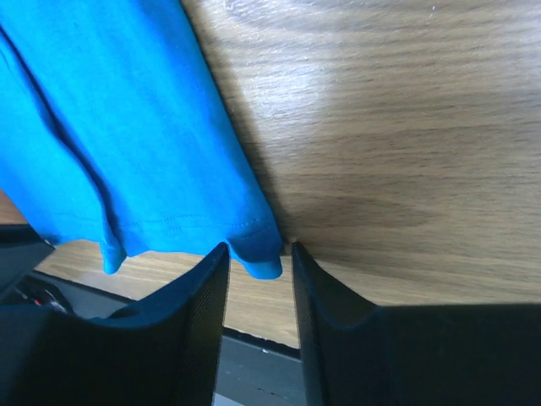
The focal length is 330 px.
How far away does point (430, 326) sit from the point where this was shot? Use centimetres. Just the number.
3.2

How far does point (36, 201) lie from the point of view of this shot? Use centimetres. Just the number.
22.5

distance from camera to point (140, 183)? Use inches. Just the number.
6.4

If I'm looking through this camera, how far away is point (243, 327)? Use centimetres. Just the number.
22.8

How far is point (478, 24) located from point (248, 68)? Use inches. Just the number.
2.5

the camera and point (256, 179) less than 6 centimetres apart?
No.

